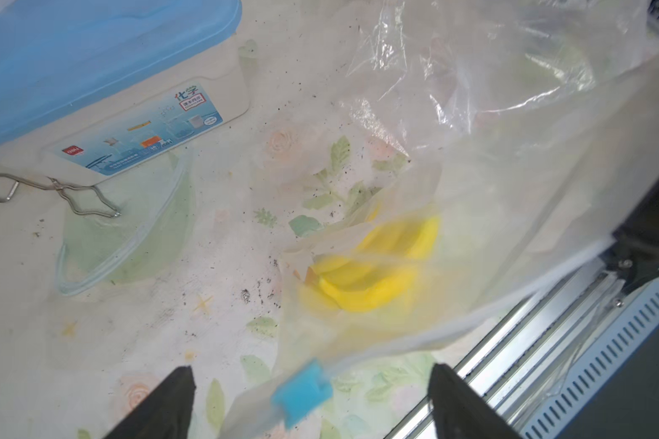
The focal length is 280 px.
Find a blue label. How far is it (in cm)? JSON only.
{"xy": [173, 118], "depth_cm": 36.1}
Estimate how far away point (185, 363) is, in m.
0.377
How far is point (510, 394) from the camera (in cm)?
36.4
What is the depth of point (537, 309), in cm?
38.2
